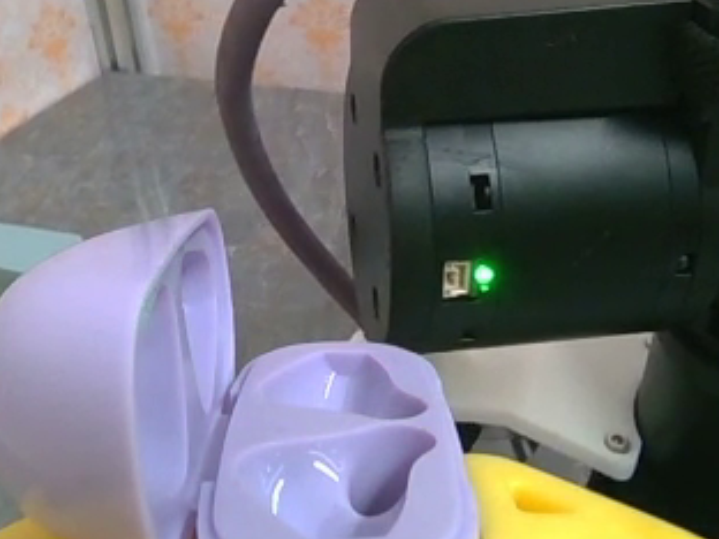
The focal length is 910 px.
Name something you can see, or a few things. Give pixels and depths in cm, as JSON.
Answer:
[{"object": "glossy lilac clamshell charging case", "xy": [339, 517], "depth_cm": 7.2}]

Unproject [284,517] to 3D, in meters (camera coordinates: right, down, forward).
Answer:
(-0.006, 0.018, 0.069)

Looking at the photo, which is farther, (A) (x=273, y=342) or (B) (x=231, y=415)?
(A) (x=273, y=342)

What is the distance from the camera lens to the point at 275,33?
0.749 metres

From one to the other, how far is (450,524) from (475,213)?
8.7 centimetres

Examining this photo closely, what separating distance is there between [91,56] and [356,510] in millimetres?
781

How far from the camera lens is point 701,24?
0.138 meters

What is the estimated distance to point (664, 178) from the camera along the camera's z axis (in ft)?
0.486

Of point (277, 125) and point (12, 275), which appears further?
point (277, 125)

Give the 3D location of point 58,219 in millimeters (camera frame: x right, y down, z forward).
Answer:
(-184, -31, 548)

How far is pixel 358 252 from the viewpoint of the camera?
0.608 ft

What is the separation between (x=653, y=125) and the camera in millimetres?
149

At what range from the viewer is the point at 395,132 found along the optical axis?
0.474 feet

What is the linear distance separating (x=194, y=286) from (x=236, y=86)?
0.277ft

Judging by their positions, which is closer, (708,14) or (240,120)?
(708,14)

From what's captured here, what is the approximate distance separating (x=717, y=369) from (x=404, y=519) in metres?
0.145

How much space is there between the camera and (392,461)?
3.00 inches

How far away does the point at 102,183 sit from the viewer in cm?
58.6
